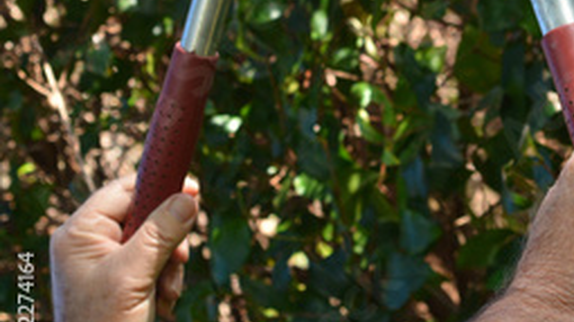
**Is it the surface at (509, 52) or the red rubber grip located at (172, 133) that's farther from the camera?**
the surface at (509, 52)

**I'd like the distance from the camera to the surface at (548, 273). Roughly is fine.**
~96cm

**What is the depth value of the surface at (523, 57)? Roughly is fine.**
~154cm

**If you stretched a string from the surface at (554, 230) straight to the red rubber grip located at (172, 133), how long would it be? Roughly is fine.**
~30cm

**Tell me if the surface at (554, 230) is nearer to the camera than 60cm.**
nope

